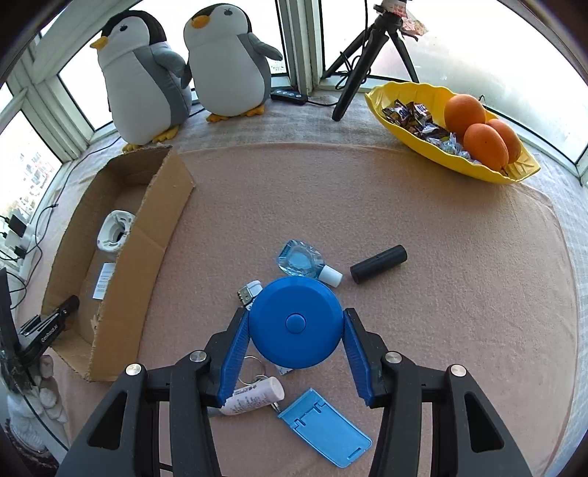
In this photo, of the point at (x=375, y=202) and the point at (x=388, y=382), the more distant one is the point at (x=375, y=202).
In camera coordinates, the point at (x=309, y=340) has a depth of 10.7 centimetres.
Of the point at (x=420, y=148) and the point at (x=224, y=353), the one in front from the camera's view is the point at (x=224, y=353).
